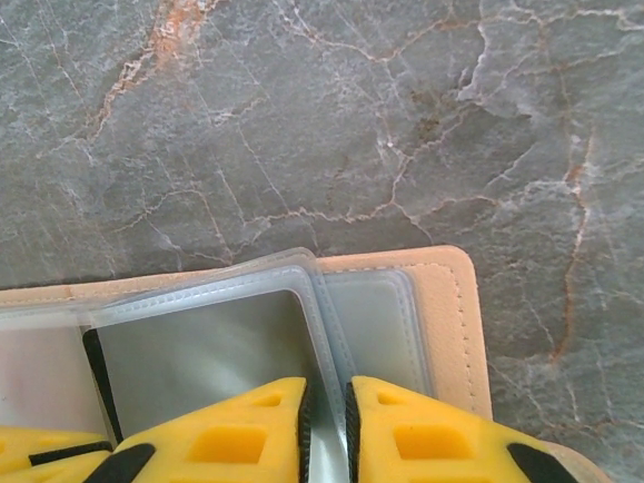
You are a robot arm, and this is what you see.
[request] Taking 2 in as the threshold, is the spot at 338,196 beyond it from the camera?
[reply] Yes
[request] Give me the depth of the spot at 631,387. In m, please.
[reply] About 0.079 m
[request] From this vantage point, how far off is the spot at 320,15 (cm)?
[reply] About 8.1 cm
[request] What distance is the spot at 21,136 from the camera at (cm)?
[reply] About 11.3 cm
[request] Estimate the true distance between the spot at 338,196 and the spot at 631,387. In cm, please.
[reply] About 6.6 cm
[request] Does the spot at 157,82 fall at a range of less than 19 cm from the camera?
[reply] Yes
